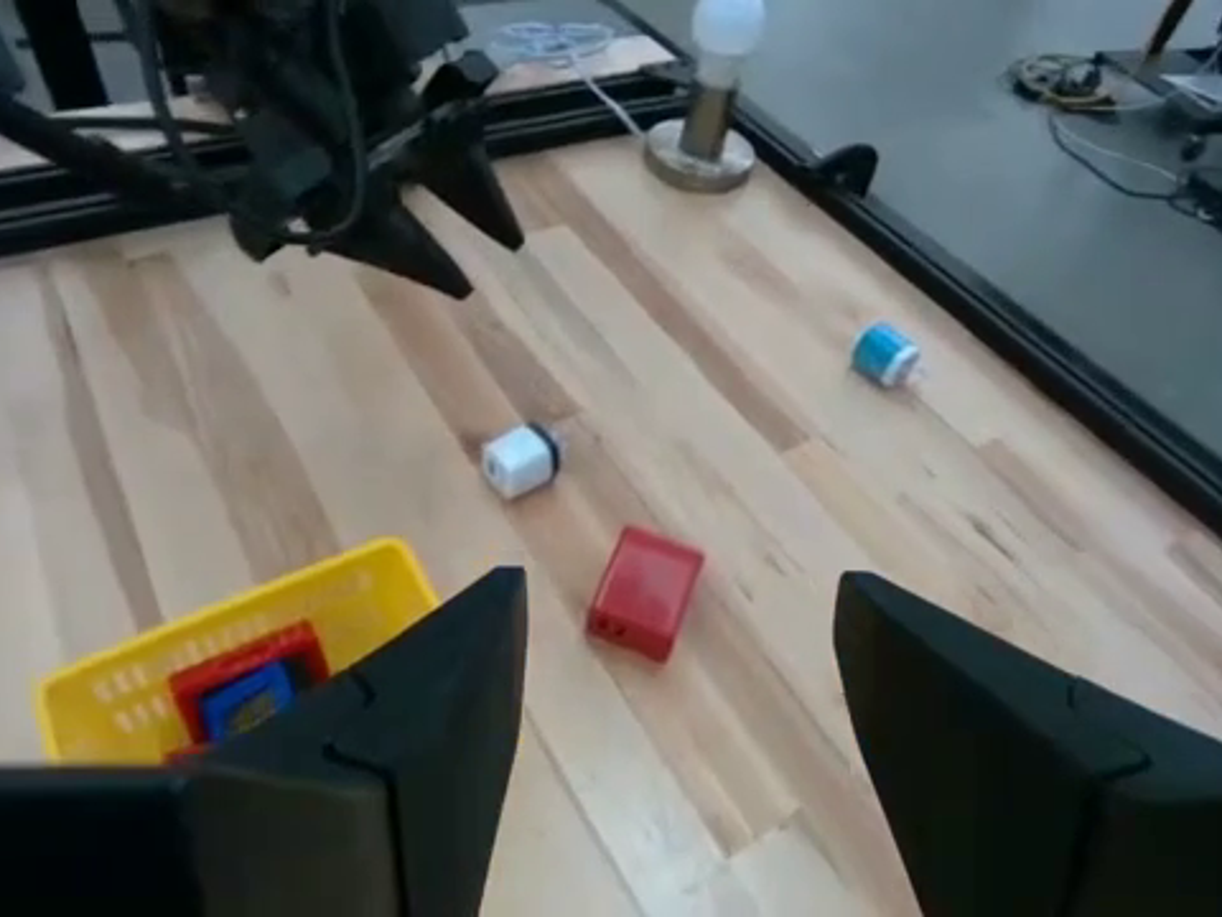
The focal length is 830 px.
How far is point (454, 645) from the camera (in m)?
0.08
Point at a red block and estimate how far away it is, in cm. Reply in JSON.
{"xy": [642, 597], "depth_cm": 41.1}
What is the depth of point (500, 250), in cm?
63.0
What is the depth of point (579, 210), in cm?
68.1
